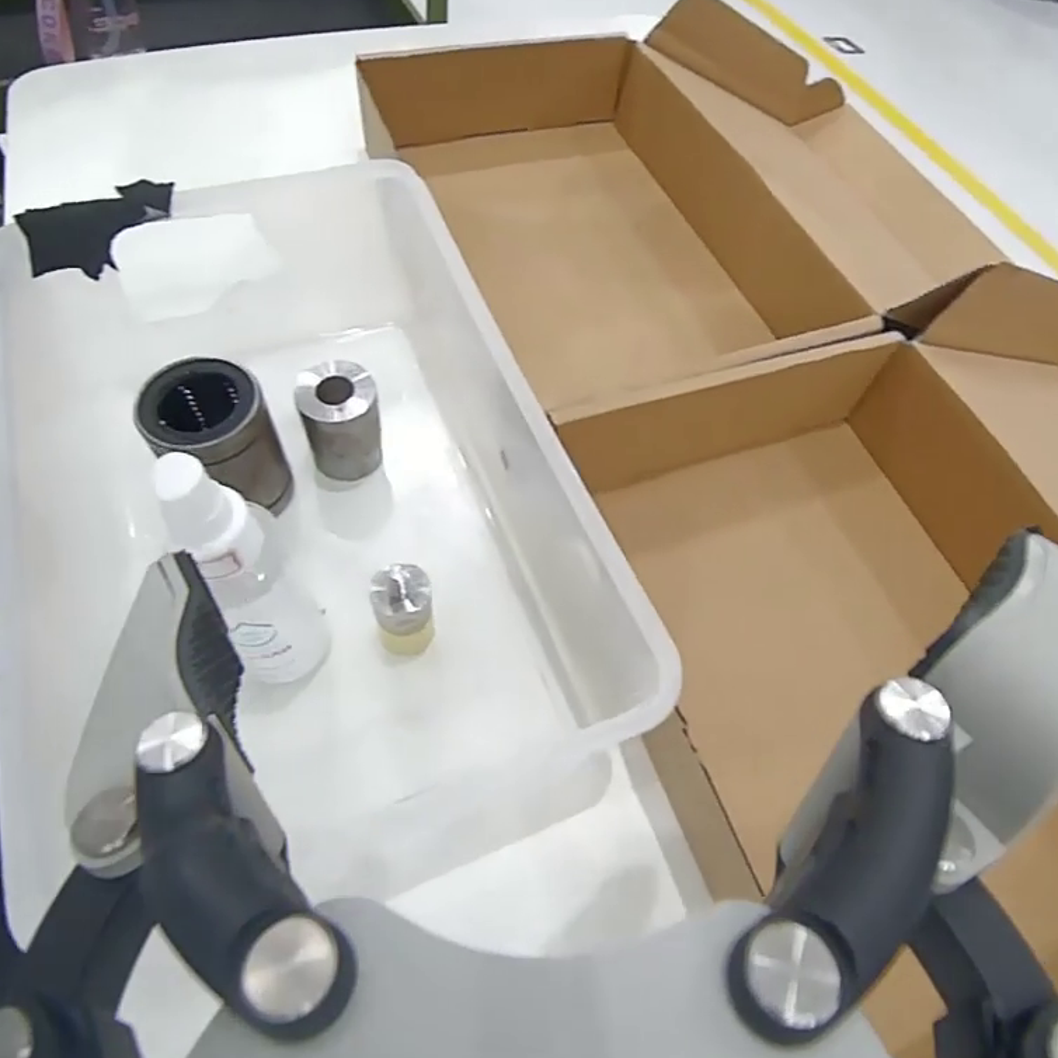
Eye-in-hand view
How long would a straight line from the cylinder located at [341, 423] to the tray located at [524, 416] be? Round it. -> about 10 centimeters
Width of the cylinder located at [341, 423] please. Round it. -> about 4 centimeters
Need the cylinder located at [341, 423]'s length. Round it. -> about 6 centimeters
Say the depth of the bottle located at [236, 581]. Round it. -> about 22 centimeters
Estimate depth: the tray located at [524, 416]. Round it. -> about 27 centimeters
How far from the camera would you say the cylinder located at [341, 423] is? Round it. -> about 31 centimeters
